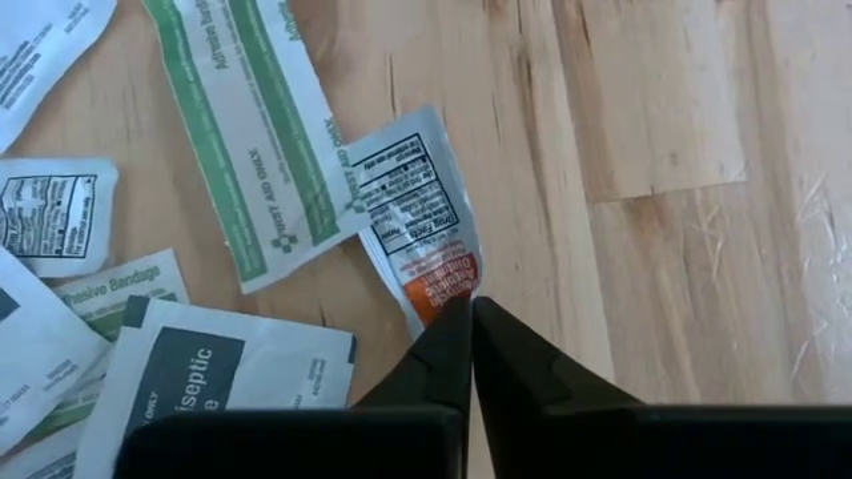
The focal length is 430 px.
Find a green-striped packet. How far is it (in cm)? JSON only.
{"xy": [270, 117], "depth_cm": 8.8}
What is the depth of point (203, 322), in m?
0.09
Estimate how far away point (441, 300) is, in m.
0.09
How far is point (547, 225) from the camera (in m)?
0.09
